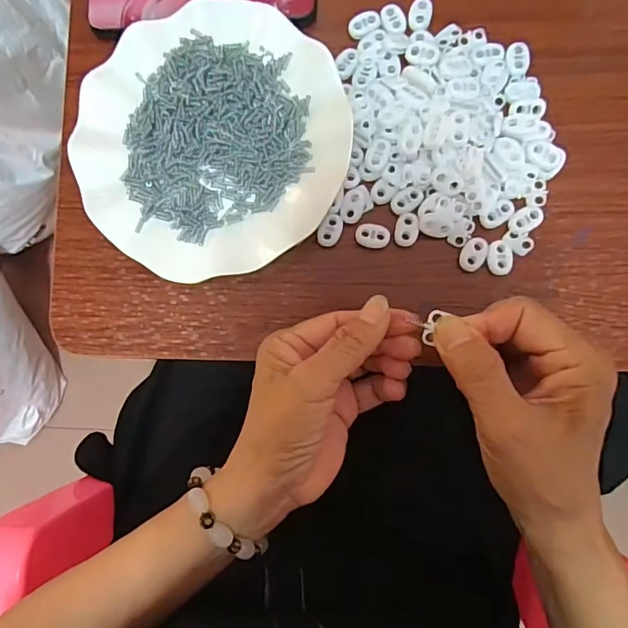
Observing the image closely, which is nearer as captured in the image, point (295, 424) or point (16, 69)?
point (295, 424)

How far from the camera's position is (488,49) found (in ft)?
1.164

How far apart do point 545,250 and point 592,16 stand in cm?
16.4

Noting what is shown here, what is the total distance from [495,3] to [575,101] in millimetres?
88

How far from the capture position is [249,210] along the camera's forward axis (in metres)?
0.340

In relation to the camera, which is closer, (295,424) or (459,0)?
(295,424)

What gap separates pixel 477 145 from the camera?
13.32 inches

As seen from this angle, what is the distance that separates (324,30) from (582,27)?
174 millimetres

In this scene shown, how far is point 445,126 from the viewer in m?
0.329

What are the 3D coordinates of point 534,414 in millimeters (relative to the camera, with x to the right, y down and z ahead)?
(99, 47, 228)

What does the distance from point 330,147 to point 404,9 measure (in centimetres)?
11.5

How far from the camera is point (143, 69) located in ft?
1.127

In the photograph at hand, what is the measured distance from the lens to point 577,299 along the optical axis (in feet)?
1.106

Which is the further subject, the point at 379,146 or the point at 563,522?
the point at 379,146

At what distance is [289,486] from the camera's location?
24.2 centimetres

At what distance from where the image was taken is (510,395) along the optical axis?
23.0 centimetres

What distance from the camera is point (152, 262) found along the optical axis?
31.7cm

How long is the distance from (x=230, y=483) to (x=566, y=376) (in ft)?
0.559

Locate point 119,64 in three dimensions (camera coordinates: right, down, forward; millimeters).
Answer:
(-137, -173, 339)

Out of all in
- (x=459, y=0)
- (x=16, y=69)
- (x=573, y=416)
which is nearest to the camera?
(x=573, y=416)

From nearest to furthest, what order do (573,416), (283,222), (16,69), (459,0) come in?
(573,416), (283,222), (459,0), (16,69)

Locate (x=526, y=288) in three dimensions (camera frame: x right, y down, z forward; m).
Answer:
(0.137, -0.015, 0.336)

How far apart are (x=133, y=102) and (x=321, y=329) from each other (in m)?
0.216
